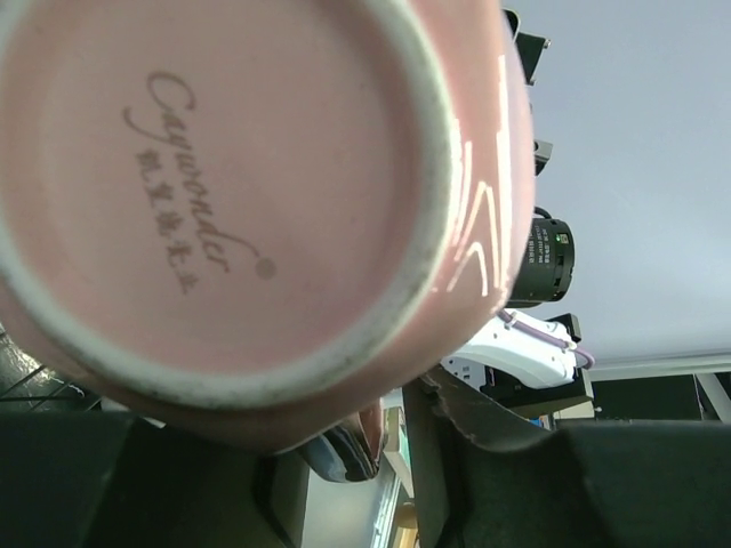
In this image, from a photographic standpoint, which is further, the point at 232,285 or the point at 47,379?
the point at 47,379

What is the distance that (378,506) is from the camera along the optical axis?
3.277 ft

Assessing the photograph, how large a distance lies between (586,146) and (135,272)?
76.5 cm

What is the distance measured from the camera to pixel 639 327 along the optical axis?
82.9 cm

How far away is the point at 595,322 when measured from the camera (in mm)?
845

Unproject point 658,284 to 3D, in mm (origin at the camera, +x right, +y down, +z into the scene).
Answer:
(513, 12, 777)

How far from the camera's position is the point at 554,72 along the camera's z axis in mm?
644

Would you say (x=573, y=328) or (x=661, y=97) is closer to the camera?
(x=573, y=328)

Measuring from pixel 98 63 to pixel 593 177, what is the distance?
786 mm

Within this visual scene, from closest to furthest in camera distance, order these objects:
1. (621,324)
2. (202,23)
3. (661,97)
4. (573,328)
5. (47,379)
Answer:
(202,23) < (47,379) < (573,328) < (661,97) < (621,324)

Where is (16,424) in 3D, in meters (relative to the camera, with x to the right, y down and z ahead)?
(-0.031, 0.013, 0.039)

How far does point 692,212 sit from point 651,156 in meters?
0.12

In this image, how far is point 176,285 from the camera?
0.149ft

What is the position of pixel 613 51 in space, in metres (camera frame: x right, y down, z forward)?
(0.344, -0.315, 0.613)

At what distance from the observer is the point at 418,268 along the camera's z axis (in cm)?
4.3

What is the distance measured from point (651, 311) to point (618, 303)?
0.198 feet

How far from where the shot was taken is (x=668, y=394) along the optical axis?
0.92m

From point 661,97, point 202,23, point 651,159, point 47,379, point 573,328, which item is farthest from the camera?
point 651,159

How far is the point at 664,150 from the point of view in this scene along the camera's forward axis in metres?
0.66

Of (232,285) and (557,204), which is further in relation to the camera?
(557,204)

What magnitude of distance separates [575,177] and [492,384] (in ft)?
1.29

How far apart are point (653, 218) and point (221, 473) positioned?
0.83m

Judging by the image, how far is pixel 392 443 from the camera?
1.02 metres
